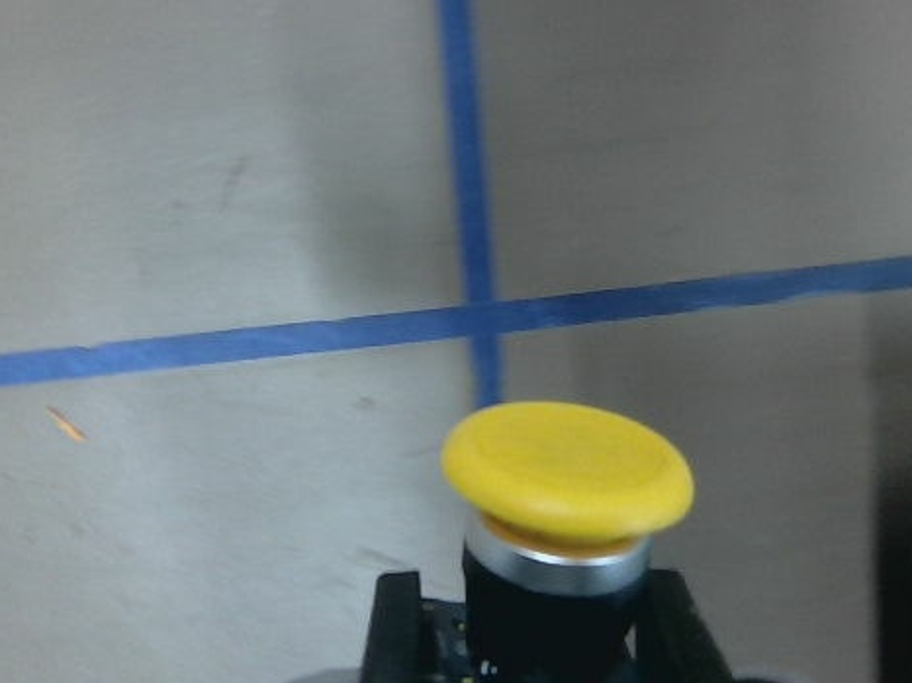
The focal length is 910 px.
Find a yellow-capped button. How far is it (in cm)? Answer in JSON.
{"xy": [578, 474], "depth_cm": 14.1}
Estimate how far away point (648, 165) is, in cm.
27.7
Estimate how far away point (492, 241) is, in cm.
27.8
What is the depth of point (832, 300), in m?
0.287
